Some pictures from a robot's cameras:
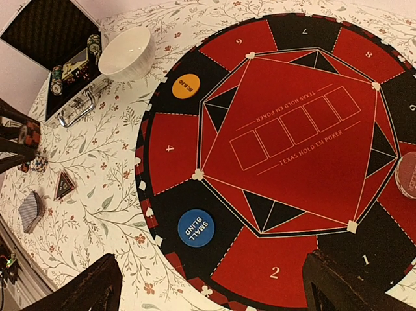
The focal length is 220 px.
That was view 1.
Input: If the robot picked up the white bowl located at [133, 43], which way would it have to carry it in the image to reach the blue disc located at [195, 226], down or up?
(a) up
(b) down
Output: (b)
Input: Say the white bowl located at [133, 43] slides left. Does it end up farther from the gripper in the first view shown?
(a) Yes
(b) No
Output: (a)
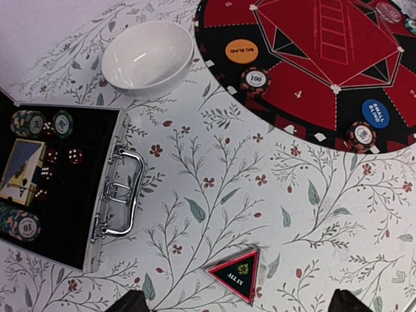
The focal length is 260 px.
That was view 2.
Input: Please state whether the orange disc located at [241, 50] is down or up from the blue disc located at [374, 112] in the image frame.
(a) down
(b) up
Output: (b)
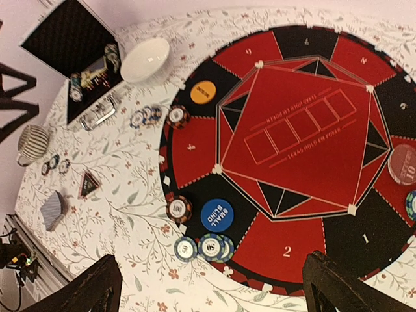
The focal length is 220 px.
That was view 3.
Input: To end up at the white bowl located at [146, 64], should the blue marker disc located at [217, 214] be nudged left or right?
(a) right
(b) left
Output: (b)
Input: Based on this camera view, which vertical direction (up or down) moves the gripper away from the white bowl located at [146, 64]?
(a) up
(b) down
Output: (b)
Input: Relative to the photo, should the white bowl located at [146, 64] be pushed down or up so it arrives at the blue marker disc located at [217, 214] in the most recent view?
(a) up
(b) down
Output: (b)
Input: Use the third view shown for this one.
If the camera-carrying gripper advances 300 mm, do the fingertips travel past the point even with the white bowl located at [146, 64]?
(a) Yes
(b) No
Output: (b)
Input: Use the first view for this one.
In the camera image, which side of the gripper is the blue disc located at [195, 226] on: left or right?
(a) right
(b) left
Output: (b)
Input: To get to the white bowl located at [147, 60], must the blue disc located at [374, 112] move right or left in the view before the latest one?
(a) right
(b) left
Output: (b)
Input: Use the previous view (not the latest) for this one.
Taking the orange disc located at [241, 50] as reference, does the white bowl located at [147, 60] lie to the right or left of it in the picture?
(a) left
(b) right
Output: (a)
